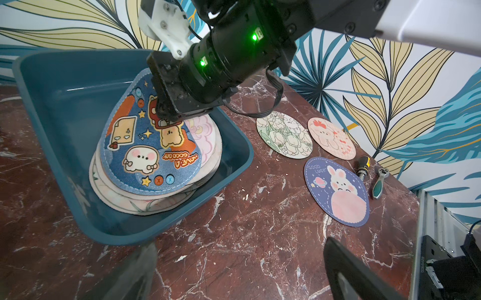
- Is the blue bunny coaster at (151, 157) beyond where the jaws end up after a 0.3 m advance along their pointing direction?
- nope
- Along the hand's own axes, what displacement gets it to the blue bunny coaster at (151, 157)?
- 140 mm to the left, 43 mm down and 168 mm forward
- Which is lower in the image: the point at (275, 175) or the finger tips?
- the finger tips
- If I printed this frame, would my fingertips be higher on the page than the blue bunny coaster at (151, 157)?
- nope
